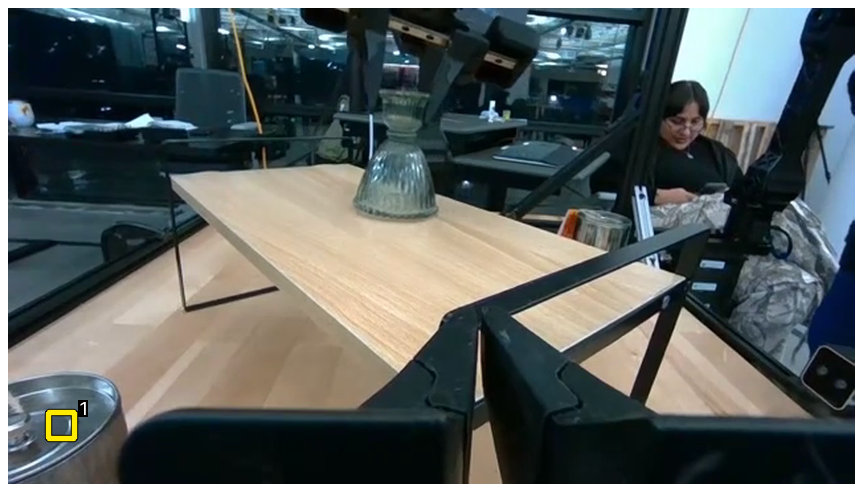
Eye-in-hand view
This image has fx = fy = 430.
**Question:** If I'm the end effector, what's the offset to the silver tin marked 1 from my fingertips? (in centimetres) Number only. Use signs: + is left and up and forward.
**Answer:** [+18, -9, +6]

